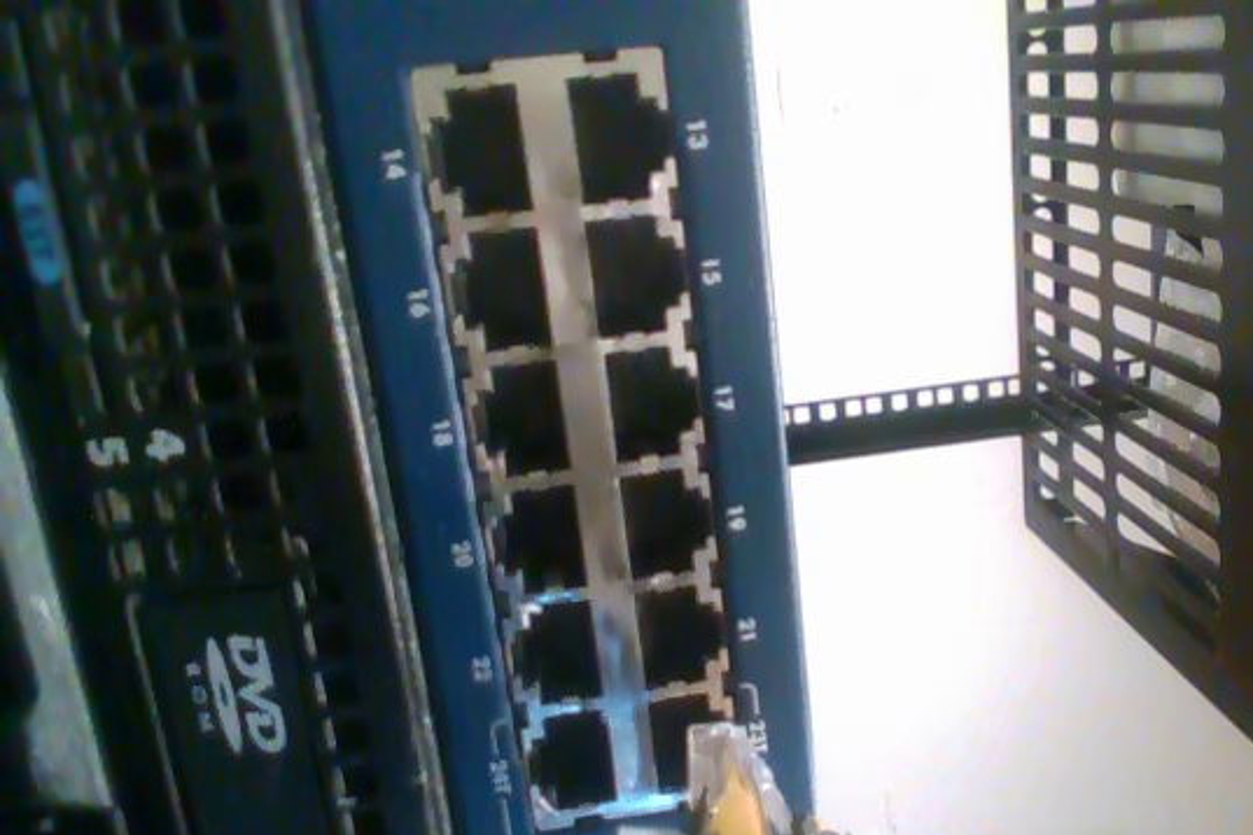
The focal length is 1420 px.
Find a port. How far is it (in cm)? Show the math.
Position in the image: (656, 400)
Edge pixels: (649, 348), (660, 455)
Size in the image = √((660 − 649)² + (455 − 348)²) = 108 px
Physical size ≈ 1.2 cm
Distance = focal length × physical size ÷ size in the image = 1420 × 1.2 ÷ 108 = 15.8 cm
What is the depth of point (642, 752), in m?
0.17
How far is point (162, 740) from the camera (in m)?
0.15
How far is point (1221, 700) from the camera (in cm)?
42.8
